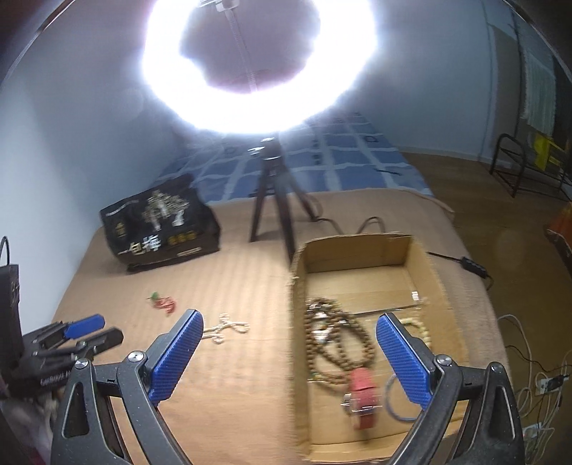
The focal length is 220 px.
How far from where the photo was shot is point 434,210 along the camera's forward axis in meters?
0.403

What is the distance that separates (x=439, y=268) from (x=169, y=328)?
0.446m

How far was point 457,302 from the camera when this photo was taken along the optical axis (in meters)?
0.251

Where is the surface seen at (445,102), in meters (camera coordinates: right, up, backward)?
(1.149, 1.060, -1.016)

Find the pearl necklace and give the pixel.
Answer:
(225, 325)

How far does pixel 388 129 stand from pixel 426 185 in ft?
3.638

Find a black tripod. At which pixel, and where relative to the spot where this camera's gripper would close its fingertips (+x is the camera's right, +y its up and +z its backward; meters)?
[283,207], offset (-0.008, 0.093, -0.173)

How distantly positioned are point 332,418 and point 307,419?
2.8 cm

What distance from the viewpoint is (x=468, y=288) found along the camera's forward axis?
26.3 cm

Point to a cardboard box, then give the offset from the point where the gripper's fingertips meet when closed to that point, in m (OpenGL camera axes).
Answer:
(425, 265), offset (0.178, 0.015, -0.115)

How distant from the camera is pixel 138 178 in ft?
2.380

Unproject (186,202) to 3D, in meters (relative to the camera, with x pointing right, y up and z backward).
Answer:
(-0.173, 0.079, -0.343)

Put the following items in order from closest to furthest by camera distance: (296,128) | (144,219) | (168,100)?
(168,100), (144,219), (296,128)

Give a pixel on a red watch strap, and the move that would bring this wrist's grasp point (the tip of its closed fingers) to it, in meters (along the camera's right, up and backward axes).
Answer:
[363, 397], offset (0.063, -0.090, -0.019)

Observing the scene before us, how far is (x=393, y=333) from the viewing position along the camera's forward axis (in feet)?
0.295

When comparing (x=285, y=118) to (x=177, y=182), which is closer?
(x=285, y=118)

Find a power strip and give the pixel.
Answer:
(547,385)

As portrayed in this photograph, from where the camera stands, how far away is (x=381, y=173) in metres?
0.544

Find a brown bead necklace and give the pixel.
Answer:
(343, 343)

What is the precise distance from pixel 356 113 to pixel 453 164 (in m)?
0.858

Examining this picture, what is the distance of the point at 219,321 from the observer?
295 millimetres

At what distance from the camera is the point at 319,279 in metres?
0.316

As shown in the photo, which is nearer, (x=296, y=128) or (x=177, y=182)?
(x=177, y=182)
